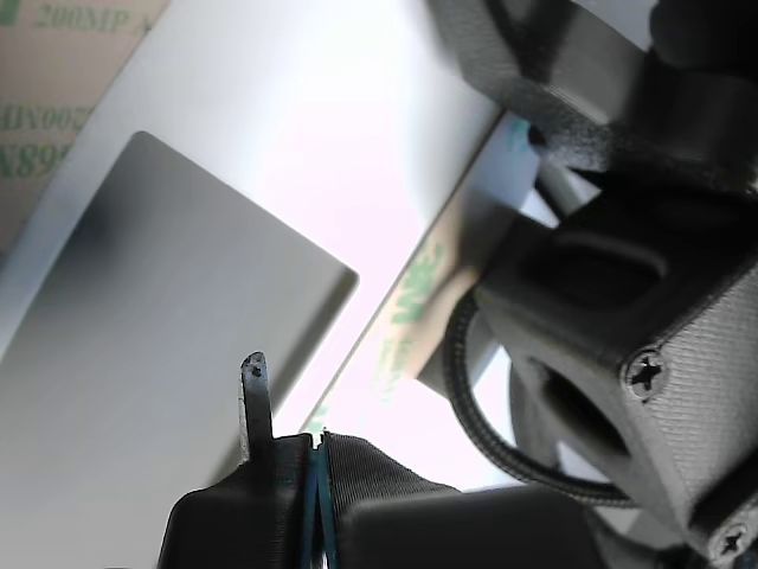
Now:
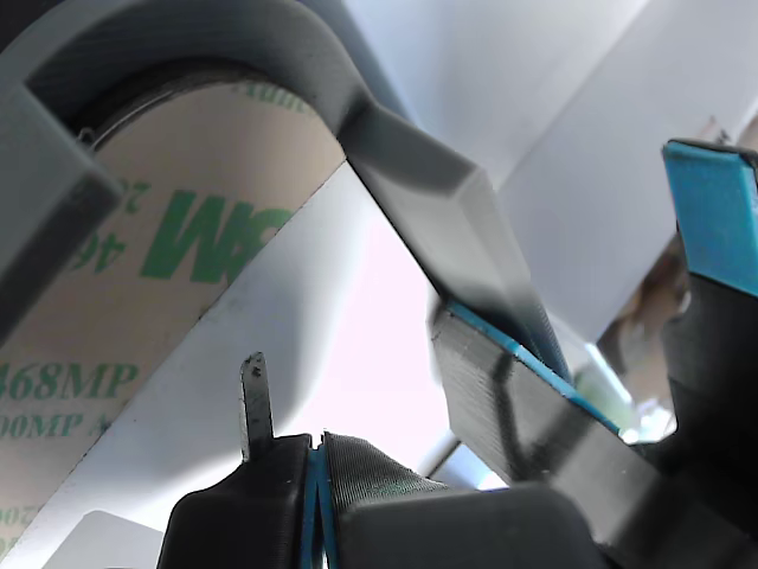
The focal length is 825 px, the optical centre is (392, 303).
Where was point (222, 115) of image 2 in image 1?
out of view
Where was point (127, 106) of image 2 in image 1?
out of view
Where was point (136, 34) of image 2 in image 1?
out of view
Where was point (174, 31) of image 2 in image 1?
out of view
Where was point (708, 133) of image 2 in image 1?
out of view
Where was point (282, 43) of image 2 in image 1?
out of view
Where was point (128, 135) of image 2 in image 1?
out of view
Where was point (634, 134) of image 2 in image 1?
out of view
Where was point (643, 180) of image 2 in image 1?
out of view
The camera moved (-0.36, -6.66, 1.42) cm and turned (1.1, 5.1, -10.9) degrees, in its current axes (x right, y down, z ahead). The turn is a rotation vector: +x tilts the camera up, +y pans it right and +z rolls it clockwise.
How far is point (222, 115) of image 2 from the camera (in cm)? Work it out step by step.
Same point in image 1: out of view, so can't triangulate
Depth ≈ 8.9 cm
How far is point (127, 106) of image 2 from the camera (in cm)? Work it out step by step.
Same point in image 1: out of view, so can't triangulate
Depth ≈ 8.2 cm
